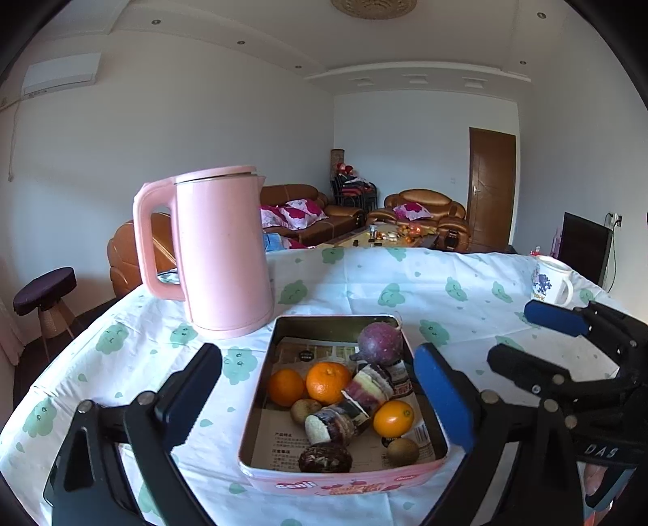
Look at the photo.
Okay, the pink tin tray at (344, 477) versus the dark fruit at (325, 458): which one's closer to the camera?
the pink tin tray
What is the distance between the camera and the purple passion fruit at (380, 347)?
24.8 centimeters
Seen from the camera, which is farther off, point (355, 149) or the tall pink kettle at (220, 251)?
point (355, 149)
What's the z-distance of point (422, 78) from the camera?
276.0 centimeters
